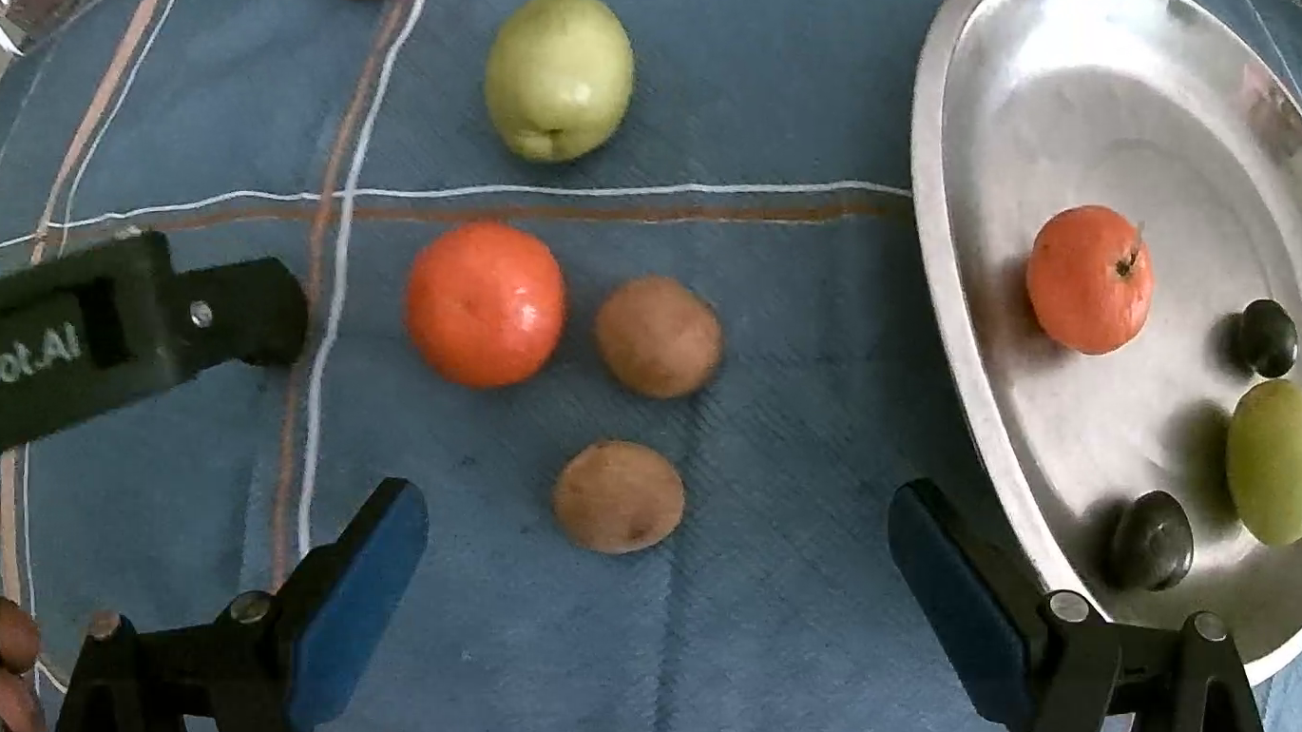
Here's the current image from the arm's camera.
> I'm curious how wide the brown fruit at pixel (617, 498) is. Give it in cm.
2.6
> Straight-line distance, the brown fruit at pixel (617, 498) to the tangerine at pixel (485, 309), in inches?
1.8
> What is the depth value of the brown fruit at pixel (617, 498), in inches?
4.3
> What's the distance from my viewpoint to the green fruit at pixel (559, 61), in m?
0.122
